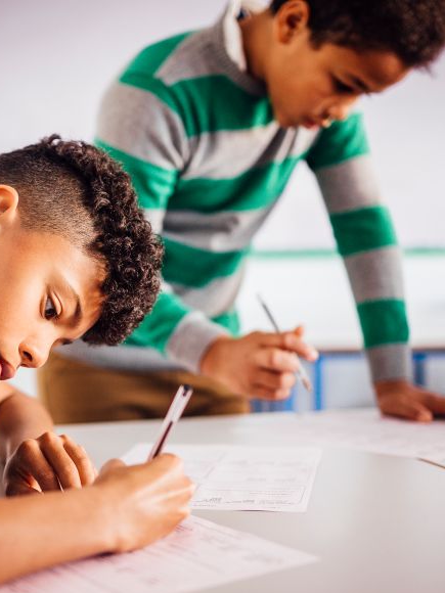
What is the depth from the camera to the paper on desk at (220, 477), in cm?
93.8
